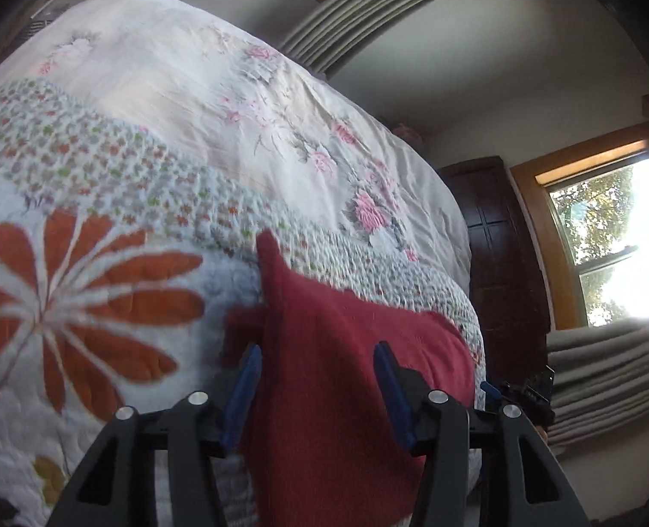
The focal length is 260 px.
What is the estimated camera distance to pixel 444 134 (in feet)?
5.504

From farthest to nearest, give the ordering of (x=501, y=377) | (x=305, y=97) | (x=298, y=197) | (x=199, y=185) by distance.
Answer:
(x=501, y=377), (x=305, y=97), (x=298, y=197), (x=199, y=185)

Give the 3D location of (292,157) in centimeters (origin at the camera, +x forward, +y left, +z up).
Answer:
(60.8, 7.9, 26.3)

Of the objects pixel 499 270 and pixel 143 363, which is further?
pixel 499 270

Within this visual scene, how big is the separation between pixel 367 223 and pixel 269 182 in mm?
302

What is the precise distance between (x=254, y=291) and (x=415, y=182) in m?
0.964

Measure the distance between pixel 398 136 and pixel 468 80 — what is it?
2.291 feet

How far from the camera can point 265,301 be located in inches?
8.03

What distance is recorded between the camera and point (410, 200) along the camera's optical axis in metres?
0.932

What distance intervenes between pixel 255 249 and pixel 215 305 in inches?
3.80

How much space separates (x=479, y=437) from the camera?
60 millimetres

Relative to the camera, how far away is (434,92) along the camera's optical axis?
54.91 inches

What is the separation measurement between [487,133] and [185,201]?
6.325 ft

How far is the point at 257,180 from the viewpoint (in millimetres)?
503

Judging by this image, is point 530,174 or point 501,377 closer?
point 501,377

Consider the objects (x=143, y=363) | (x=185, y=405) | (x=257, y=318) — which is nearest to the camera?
(x=185, y=405)

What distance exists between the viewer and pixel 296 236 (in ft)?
1.051

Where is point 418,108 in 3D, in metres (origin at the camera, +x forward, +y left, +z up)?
(1.536, -0.669, 1.109)

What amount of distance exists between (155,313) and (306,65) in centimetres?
156.6

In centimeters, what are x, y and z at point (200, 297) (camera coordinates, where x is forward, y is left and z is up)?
(16.3, 8.4, -2.2)

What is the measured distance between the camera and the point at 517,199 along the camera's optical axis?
1139 mm

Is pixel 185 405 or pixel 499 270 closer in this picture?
pixel 185 405

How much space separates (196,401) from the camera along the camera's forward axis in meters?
0.070
